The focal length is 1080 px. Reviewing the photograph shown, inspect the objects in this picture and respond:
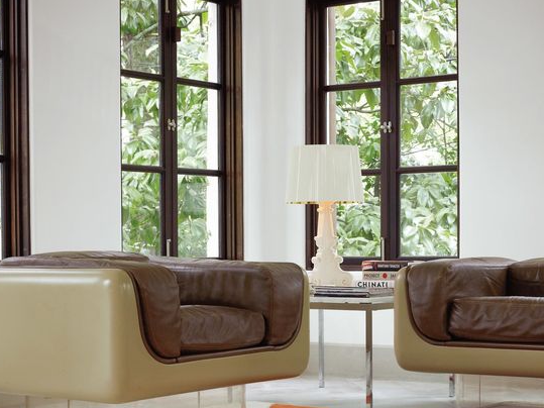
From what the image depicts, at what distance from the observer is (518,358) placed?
4.41m

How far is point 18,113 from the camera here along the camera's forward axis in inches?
212

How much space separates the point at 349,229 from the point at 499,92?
4.26ft

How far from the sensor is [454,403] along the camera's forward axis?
5082 millimetres

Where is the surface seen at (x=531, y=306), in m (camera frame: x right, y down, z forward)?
(1.06, 0.42, 4.38)

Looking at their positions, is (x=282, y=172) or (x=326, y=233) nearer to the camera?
(x=326, y=233)

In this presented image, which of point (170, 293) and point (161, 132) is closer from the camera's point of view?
point (170, 293)

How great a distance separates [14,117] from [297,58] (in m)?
2.06

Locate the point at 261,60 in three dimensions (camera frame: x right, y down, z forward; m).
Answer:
(-0.06, -0.90, 6.78)

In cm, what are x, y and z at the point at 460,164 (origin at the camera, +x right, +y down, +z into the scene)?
(108, -23, 615)

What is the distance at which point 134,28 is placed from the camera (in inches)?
241

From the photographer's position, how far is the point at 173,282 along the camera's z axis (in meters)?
3.82

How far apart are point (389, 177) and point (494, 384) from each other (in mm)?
2144

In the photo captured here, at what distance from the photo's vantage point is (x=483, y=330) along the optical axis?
448 centimetres

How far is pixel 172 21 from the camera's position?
6353mm

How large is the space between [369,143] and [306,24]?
0.86 meters

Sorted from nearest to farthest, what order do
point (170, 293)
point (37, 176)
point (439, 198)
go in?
point (170, 293) < point (37, 176) < point (439, 198)

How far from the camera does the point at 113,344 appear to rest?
12.0 ft

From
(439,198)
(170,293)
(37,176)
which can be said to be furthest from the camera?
(439,198)

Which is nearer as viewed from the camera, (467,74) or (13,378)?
(13,378)

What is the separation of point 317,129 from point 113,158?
1518mm

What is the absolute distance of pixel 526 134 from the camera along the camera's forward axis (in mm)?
5923

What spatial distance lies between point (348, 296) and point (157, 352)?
5.12 feet
